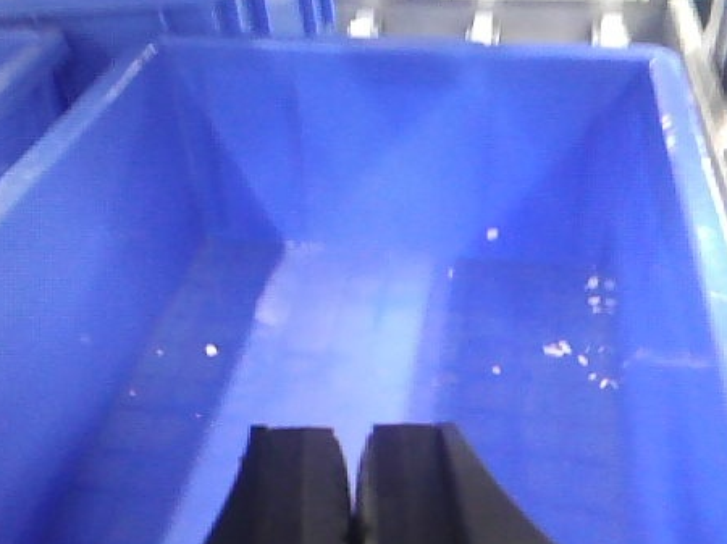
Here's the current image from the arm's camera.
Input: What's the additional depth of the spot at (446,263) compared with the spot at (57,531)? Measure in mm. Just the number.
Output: 172
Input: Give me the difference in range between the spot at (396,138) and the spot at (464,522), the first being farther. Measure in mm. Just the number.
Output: 478
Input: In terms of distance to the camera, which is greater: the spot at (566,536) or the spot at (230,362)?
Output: spot at (230,362)
